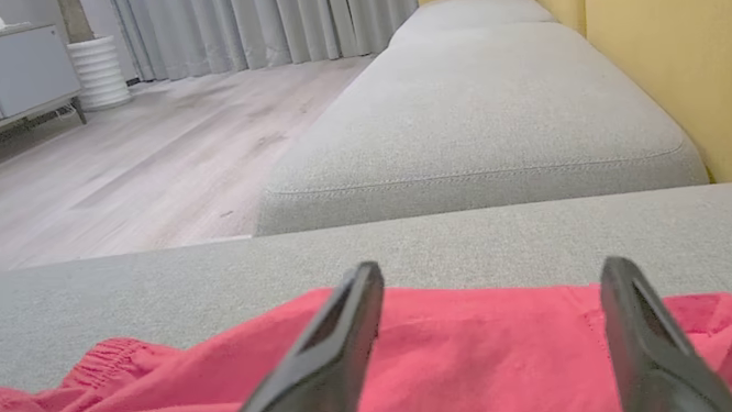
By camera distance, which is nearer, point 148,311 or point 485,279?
point 485,279

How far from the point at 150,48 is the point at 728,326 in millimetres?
4255

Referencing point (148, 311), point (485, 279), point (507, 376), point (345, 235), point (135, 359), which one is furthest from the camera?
point (345, 235)

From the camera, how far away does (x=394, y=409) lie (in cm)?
19.1

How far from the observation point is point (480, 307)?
221 millimetres

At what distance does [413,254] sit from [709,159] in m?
0.463

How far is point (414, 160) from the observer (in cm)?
65.0

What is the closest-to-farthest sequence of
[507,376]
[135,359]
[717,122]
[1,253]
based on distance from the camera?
[507,376] → [135,359] → [717,122] → [1,253]

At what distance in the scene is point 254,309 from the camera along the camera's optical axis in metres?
0.343

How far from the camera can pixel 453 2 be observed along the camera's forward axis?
2.383 meters

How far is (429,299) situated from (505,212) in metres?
0.205

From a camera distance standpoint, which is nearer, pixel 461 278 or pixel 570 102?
pixel 461 278

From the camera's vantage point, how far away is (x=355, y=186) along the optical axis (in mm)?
650

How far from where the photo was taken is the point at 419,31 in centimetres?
184.1

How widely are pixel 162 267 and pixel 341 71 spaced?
297.0cm

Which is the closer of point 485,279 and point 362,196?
point 485,279

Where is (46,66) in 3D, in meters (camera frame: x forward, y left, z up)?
(2.853, 1.443, 0.638)

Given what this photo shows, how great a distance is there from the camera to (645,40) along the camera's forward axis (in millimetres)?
855

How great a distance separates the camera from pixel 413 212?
0.630 meters

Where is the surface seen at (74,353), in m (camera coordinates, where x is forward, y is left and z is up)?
(0.343, 0.164, -0.085)

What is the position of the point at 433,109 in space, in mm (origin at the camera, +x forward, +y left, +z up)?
(761, -94, 135)

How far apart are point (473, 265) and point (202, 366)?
0.181 m

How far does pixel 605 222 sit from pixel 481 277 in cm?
11.3
